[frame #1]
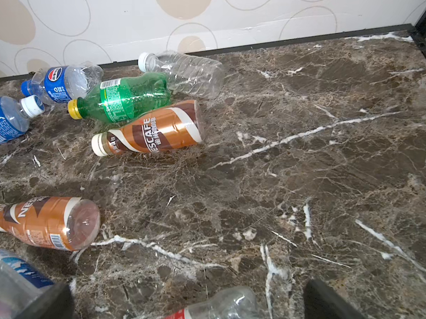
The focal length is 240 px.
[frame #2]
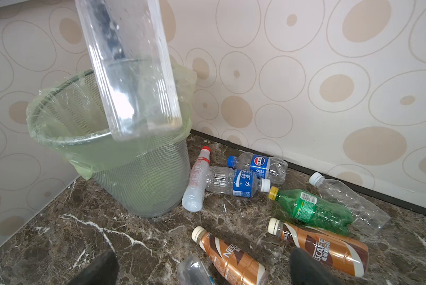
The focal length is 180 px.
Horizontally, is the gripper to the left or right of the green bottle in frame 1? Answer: Right
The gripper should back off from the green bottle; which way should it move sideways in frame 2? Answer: Left
